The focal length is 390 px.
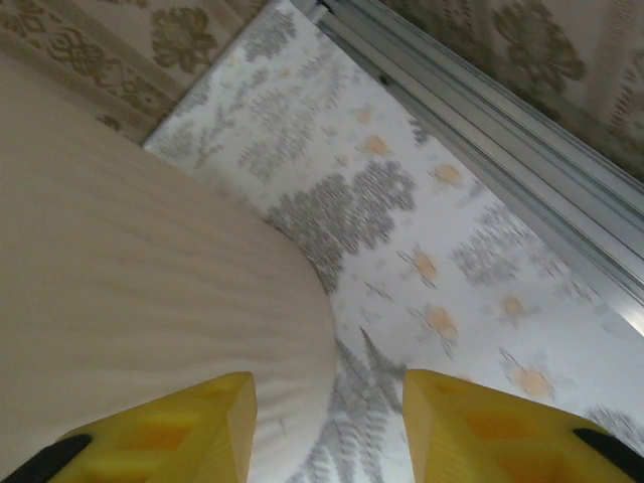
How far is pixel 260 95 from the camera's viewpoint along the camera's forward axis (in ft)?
1.15

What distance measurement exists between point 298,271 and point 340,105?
0.14 metres

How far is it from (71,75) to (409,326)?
365 mm

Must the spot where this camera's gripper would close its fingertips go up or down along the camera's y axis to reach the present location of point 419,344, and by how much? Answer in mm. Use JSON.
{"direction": "down", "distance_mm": 28}

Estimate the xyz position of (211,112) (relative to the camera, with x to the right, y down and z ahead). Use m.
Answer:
(-0.108, -0.123, 0.372)

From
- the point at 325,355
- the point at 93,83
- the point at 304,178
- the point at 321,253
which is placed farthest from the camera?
the point at 93,83

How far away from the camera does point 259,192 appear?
324mm

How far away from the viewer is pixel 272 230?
0.28 meters

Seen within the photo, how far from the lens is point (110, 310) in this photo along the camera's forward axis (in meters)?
0.11

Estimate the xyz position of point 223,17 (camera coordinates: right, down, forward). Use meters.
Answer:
(-0.102, -0.225, 0.391)

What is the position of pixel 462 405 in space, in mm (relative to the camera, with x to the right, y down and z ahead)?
(25, 30, 72)

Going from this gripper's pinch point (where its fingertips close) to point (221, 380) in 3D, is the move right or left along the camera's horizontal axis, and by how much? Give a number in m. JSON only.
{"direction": "left", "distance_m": 0.023}

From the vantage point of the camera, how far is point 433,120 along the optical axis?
282 millimetres

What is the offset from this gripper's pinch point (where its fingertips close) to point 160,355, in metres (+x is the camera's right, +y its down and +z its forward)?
(-0.053, 0.001, 0.031)

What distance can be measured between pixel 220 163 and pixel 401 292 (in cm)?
20.1

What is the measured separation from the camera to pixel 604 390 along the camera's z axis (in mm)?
196

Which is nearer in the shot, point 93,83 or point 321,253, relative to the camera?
point 321,253

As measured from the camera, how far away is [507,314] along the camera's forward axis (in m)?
0.22

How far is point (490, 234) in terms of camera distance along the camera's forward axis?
0.778 feet

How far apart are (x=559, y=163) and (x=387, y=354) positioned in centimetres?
16.4

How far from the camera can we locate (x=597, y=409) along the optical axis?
195 millimetres

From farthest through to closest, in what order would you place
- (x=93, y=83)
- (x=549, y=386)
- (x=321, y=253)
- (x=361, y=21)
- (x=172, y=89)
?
(x=172, y=89), (x=93, y=83), (x=361, y=21), (x=321, y=253), (x=549, y=386)

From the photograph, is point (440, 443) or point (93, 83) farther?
point (93, 83)

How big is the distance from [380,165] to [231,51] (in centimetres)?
21.0

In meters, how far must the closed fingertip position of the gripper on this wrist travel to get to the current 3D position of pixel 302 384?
0.13

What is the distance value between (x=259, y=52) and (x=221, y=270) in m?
0.27

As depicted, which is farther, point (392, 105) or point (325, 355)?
point (392, 105)
